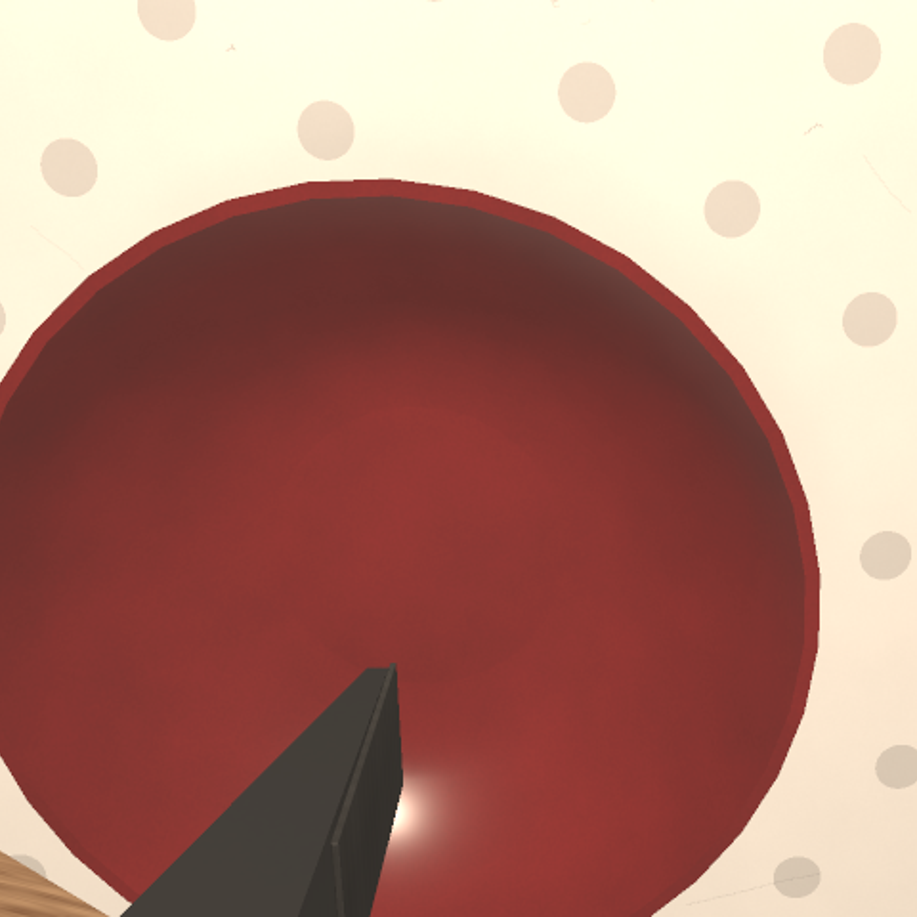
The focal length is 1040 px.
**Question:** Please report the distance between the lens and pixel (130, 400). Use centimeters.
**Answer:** 22.0

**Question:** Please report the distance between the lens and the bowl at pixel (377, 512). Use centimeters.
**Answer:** 24.9

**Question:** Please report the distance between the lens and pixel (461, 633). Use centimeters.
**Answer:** 25.6

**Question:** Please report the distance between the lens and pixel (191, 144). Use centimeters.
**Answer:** 23.2

